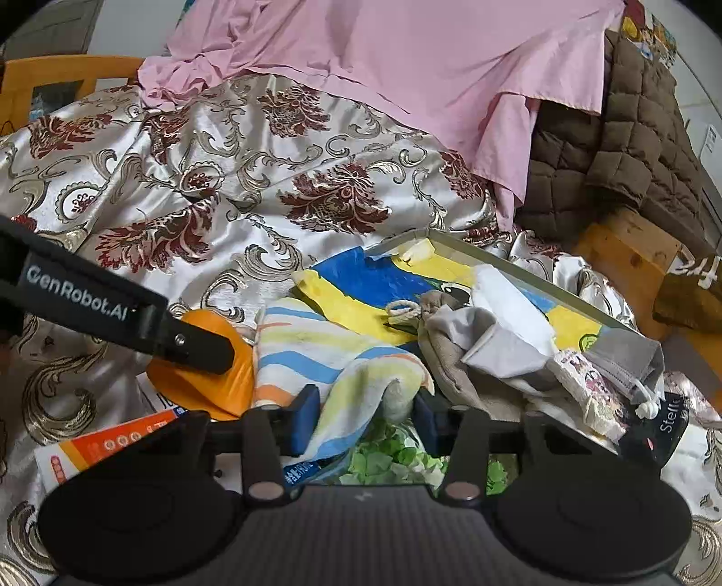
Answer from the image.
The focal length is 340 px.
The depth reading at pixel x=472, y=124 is 31.6 in.
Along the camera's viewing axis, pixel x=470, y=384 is 7.6 in out.
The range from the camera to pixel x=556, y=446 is 2.9 in.
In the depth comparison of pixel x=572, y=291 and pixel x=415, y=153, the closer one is pixel x=572, y=291.
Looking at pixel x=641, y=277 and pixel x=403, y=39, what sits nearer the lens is pixel x=641, y=277.
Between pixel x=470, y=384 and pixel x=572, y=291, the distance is 15.5 in.
